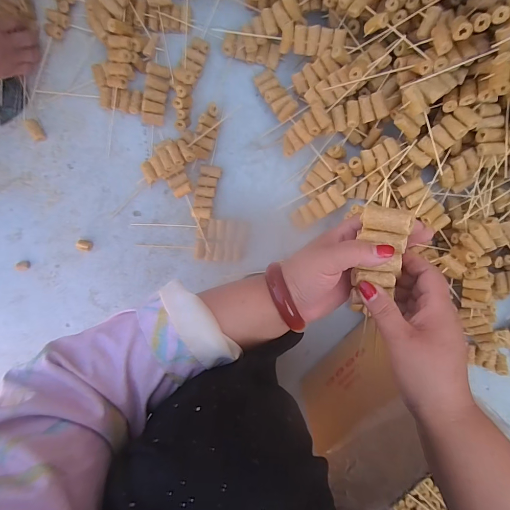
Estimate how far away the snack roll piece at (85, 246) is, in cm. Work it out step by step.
Edges: (75, 244), (93, 246)
True size ≈ 3.5 cm
Size in pixels = √((93 − 75)² + (246 − 244)²) = 18 px
Focal length ≈ 320 px
Distance from the camera = focal length × true size ÷ size in pixels = 320 × 3.5 ÷ 18 = 62.2 cm
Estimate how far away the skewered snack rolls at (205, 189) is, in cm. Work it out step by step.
Edges: (210, 165), (198, 220)
True size ≈ 10.4 cm
Size in pixels = √((210 − 198)² + (220 − 165)²) = 56 px
Distance from the camera = focal length × true size ÷ size in pixels = 320 × 10.4 ÷ 56 = 59.4 cm
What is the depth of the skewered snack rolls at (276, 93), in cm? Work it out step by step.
Edges: (259, 73), (292, 117)
True size ≈ 9.8 cm
Size in pixels = √((292 − 259)² + (117 − 73)²) = 55 px
Distance from the camera = focal length × true size ÷ size in pixels = 320 × 9.8 ÷ 55 = 57.0 cm
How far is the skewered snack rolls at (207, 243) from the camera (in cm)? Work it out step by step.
Edges: (135, 224), (248, 224)
True size ≈ 21.5 cm
Size in pixels = 248 − 135 = 113 px
Distance from the camera = focal length × true size ÷ size in pixels = 320 × 21.5 ÷ 113 = 60.9 cm
